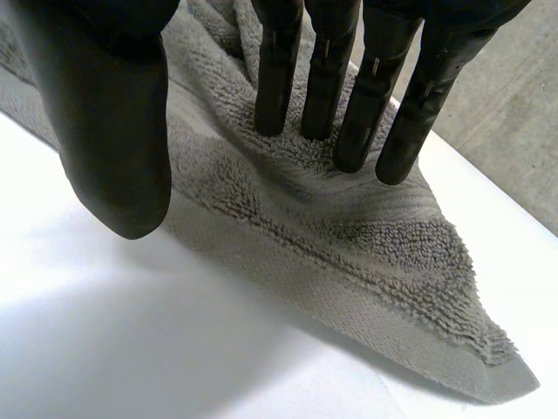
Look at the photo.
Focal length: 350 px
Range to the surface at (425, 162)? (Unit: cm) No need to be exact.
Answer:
Seen from the camera, the surface at (425, 162) lies at a depth of 49 cm.
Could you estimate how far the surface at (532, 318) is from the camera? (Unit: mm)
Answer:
Relative to the camera, the surface at (532, 318) sits at a depth of 311 mm.
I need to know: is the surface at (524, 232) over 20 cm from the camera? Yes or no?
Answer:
yes
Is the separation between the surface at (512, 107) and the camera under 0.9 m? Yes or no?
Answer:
yes
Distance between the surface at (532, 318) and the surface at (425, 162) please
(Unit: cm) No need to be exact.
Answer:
A string stretched from the surface at (532, 318) to the surface at (425, 162) would measure 25 cm.
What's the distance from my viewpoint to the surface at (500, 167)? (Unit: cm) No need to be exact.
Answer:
From the viewpoint of this photo, the surface at (500, 167) is 56 cm away.
